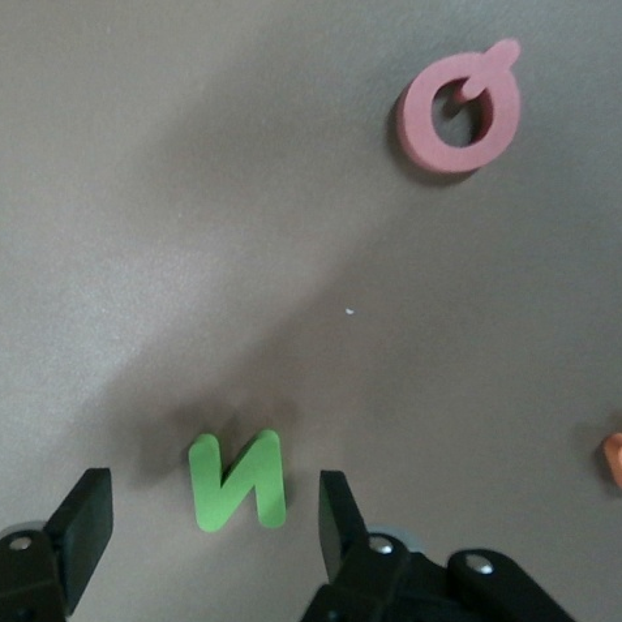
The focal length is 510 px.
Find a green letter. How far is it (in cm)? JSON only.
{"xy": [257, 468], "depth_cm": 16.4}
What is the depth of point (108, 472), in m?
0.16
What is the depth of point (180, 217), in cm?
15.8
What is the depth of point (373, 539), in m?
0.11
